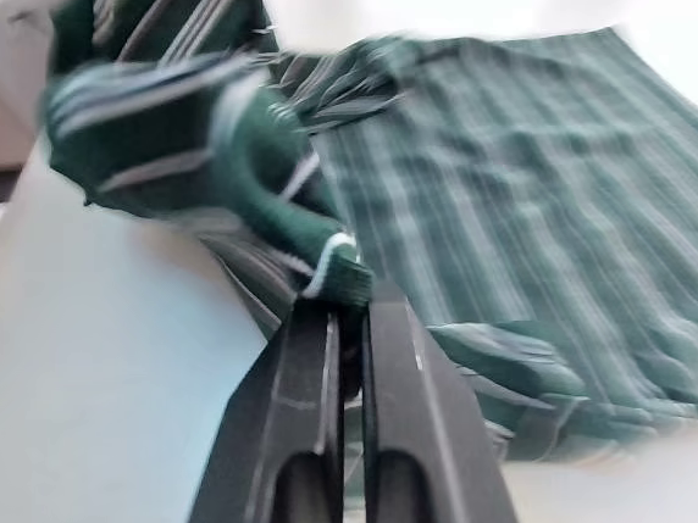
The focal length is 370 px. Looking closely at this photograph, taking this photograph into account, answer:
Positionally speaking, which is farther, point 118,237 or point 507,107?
point 507,107

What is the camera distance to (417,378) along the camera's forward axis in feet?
0.19

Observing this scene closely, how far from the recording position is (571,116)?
26.7cm

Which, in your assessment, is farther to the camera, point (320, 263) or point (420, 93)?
point (420, 93)

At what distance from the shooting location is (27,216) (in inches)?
8.00

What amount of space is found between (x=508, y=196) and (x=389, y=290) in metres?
0.18

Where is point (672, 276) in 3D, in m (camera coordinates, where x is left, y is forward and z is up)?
(-0.172, 0.199, -0.008)

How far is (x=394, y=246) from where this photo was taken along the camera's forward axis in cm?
20.5

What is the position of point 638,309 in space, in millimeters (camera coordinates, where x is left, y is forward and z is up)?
(-144, 186, -24)

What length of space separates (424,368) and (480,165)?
0.694 ft

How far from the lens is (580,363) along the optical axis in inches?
6.46

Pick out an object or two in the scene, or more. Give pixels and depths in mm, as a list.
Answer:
- T-shirt [520, 189]: 231 mm

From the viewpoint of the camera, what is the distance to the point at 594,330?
0.579 ft

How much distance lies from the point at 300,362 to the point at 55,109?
7.8cm

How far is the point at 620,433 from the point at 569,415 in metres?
0.02

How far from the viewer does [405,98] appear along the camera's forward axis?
0.28 m

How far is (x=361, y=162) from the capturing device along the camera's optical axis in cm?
24.1

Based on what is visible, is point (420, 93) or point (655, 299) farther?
point (420, 93)
